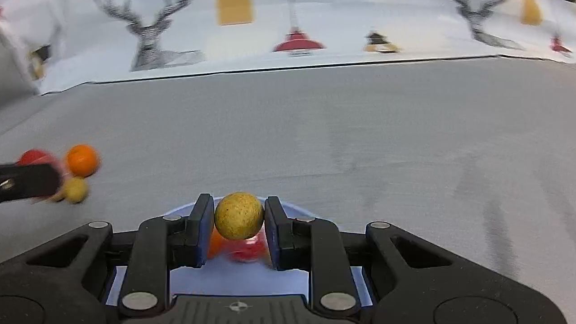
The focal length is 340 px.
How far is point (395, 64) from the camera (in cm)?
46.6
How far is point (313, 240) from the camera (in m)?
0.086
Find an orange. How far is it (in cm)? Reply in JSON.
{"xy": [81, 159], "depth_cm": 34.3}
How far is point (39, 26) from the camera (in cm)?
51.5
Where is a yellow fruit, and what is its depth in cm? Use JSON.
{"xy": [239, 211], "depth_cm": 12.7}
